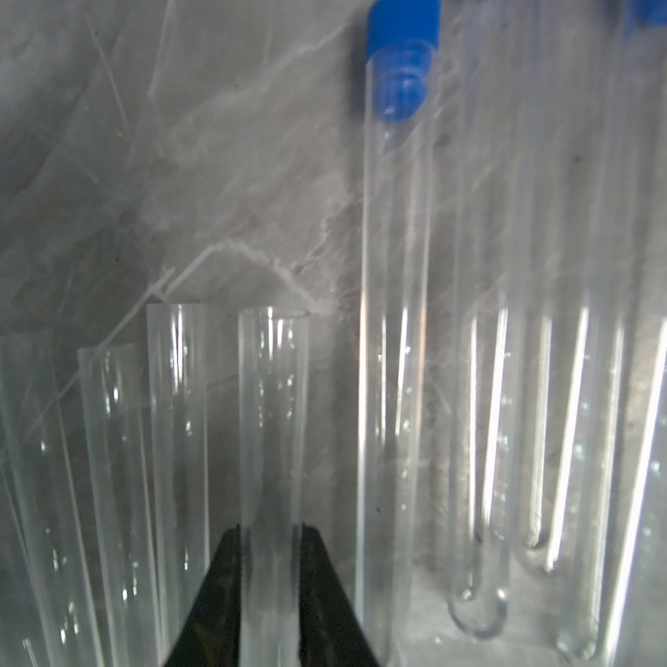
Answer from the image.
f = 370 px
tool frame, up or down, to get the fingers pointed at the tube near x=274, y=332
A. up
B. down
A
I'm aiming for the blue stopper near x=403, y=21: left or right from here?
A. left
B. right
B
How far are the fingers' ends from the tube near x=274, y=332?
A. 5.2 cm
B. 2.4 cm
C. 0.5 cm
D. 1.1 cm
A
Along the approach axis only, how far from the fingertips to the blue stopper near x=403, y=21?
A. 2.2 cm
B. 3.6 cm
B
